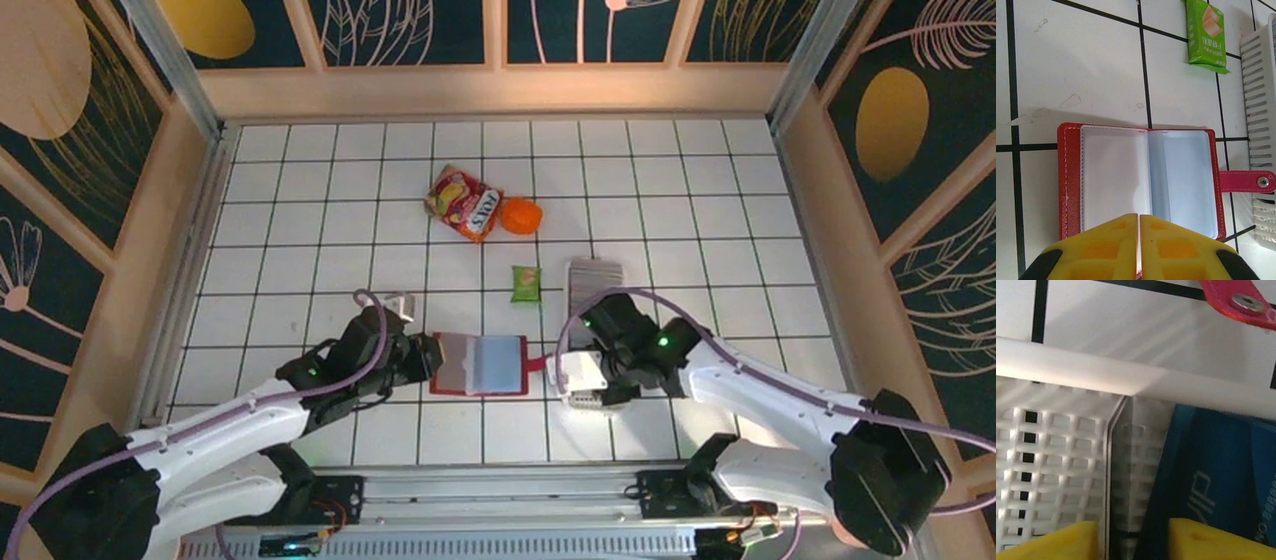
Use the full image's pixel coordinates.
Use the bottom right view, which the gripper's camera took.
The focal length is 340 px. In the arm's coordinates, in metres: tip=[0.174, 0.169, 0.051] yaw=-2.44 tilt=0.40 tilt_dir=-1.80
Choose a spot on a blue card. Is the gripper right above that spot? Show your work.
Blue card: at (1211, 478)
Going straight down, the gripper lands at: (1098, 481)
Gap right in the picture ≈ 0.030 m
Gap up in the picture ≈ 0.010 m
Picture right, in the arm's axes = (cos(yaw), sin(yaw)) = (cos(-2.44), sin(-2.44)) = (-0.764, -0.645)
Picture up, in the arm's axes = (-sin(yaw), cos(yaw)) = (0.645, -0.764)
Move = gap right × picture right + gap up × picture up = 0.030 × (-0.764, -0.645) + 0.010 × (0.645, -0.764) = (-0.016, -0.027) m
New position = tip + move = (0.174, 0.169) + (-0.016, -0.027) = (0.158, 0.142) m
Distance to move = √((-0.016)² + (-0.027)²) = 0.031 m
Lined up (within 0.02 m)? 0.031 ≥ 0.02, so no
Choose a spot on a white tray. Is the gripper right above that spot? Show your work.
White tray: at (1022, 361)
Going straight down, the gripper lands at: (1098, 481)
Gap right in the picture ≈ -0.025 m
Gap up in the picture ≈ 0.049 m
Picture right, in the arm's axes = (cos(yaw), sin(yaw)) = (cos(-2.44), sin(-2.44)) = (-0.764, -0.645)
Picture up, in the arm's axes = (-sin(yaw), cos(yaw)) = (0.645, -0.764)
Move = gap right × picture right + gap up × picture up = -0.025 × (-0.764, -0.645) + 0.049 × (0.645, -0.764) = (0.051, -0.021) m
New position = tip + move = (0.174, 0.169) + (0.051, -0.021) = (0.225, 0.148) m
Distance to move = √(0.051² + (-0.021)²) = 0.055 m
Lined up (within 0.02 m)? 0.055 ≥ 0.02, so no
